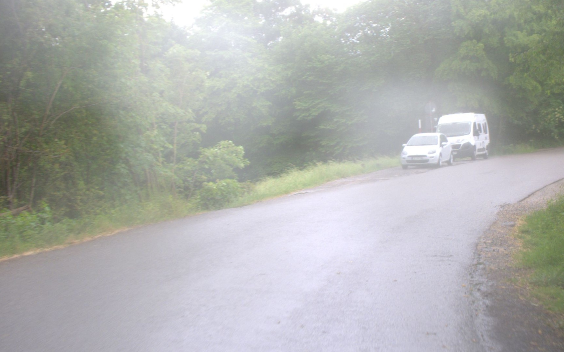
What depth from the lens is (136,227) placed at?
1912cm

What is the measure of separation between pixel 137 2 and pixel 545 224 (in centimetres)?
1615

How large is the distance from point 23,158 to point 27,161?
139mm

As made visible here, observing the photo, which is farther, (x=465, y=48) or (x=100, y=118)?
(x=465, y=48)

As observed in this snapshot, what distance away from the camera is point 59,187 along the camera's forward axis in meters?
26.7

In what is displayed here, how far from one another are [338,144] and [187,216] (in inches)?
2190

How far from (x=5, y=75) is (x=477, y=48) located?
5089 centimetres

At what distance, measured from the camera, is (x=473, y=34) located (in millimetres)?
72210

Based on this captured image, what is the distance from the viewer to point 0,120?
26736 mm

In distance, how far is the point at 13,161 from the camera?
26221 millimetres

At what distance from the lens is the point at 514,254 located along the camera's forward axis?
15.9 m

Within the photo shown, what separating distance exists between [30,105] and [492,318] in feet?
60.3

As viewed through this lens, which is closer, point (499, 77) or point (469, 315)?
point (469, 315)

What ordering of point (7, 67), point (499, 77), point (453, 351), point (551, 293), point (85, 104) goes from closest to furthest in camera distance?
point (453, 351) → point (551, 293) → point (7, 67) → point (85, 104) → point (499, 77)

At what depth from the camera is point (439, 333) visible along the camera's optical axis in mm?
9504

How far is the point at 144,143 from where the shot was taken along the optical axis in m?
28.9

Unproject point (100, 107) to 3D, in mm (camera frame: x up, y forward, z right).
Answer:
(1756, 28934, -4695)

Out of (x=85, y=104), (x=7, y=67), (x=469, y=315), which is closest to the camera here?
(x=469, y=315)

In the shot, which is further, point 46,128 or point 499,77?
point 499,77

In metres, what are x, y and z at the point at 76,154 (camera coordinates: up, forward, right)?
(0.51, 26.83, -4.93)

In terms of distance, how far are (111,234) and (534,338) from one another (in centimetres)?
990

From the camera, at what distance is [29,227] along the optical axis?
19.0m

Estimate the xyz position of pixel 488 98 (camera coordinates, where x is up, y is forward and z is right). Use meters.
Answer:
(5.01, 72.59, 13.38)
